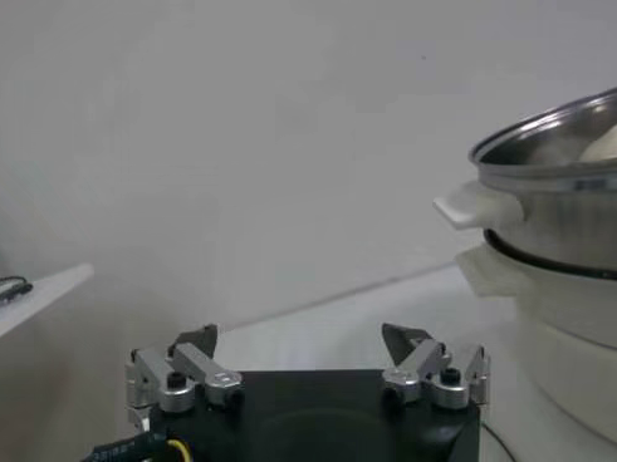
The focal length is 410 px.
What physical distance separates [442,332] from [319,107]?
0.365 m

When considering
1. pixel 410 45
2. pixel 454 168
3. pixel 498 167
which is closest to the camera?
pixel 498 167

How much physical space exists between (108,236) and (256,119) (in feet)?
1.074

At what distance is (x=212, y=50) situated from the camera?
0.613 meters

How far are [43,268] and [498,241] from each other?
0.731 metres

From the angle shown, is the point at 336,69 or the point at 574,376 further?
the point at 336,69

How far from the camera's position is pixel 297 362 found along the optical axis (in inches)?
21.97

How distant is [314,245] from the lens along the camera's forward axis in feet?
2.277

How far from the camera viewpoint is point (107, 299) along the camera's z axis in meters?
0.724

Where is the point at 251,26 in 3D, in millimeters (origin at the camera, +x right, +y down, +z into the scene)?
(-84, -301, 605)

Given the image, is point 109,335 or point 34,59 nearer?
point 34,59

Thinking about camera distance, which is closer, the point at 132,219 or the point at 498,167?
the point at 498,167

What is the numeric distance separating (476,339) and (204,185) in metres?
0.454

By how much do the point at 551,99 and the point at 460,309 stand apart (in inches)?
13.39

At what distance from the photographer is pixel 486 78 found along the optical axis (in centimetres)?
62.1

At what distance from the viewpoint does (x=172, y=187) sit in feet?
2.195

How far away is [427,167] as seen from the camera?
2.157 feet

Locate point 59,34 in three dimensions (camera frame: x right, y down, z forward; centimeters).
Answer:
(-38.4, -30.4, 60.8)

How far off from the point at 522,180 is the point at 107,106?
0.603 metres

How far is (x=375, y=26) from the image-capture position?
0.604 metres

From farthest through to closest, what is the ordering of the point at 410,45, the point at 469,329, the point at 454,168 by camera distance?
the point at 454,168
the point at 410,45
the point at 469,329

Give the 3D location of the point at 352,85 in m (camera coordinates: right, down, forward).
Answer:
(0.065, -0.217, 0.625)

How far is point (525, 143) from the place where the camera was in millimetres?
429
